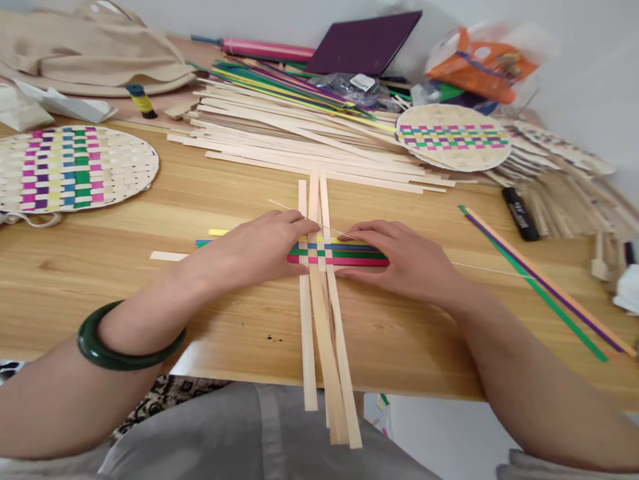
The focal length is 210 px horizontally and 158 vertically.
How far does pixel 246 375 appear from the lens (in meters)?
0.189

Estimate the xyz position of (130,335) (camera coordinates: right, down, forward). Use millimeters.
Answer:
(-119, 80, 117)

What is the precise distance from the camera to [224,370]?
188 millimetres

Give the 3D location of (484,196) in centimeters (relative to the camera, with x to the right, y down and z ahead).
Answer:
(27.5, -9.7, 40.0)

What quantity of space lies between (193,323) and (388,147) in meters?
0.422

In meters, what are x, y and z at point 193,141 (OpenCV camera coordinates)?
(-0.187, -0.195, 0.292)

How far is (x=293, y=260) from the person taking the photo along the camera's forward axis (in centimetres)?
24.9

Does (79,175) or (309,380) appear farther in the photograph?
(79,175)

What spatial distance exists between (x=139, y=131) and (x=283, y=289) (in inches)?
14.57

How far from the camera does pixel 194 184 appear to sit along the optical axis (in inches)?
10.35

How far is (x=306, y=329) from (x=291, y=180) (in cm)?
25.5

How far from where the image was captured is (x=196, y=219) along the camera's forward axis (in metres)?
0.239

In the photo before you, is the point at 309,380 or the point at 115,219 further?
the point at 115,219

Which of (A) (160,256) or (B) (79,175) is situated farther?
(B) (79,175)

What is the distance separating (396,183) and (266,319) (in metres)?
0.321

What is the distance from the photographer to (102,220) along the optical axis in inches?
8.39

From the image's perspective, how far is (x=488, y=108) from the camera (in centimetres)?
48.0

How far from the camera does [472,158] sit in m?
0.366

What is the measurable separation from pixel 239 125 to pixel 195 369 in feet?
1.361

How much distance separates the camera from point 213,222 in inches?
9.56

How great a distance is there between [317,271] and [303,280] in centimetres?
2.2
